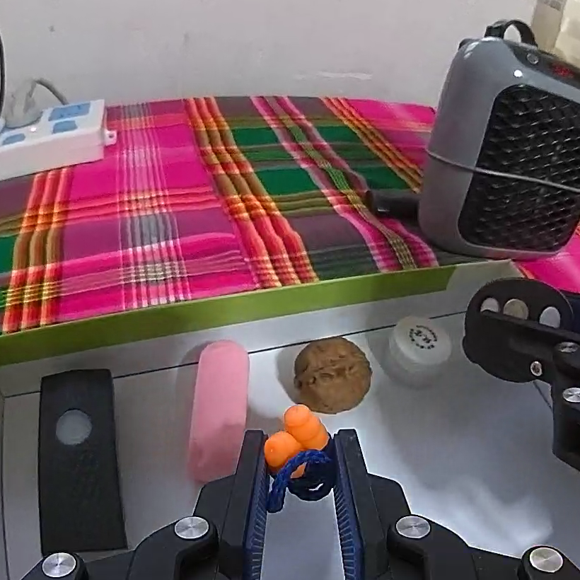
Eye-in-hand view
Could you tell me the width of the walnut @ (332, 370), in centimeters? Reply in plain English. The true width of the walnut @ (332, 370) is 2.8cm.
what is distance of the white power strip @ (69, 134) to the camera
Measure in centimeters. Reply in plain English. From where the picture was taken, the white power strip @ (69, 134) is about 25.3cm away.
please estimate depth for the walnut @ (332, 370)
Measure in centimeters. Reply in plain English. Relative to the camera, the walnut @ (332, 370) sits at a depth of 15.2cm.
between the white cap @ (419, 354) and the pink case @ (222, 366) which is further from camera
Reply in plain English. When the white cap @ (419, 354) and the pink case @ (222, 366) are compared by camera distance, the farther is the white cap.
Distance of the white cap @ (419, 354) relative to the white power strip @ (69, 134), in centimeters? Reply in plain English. Between the white power strip @ (69, 134) and the white cap @ (419, 354), the distance is 27.0cm.
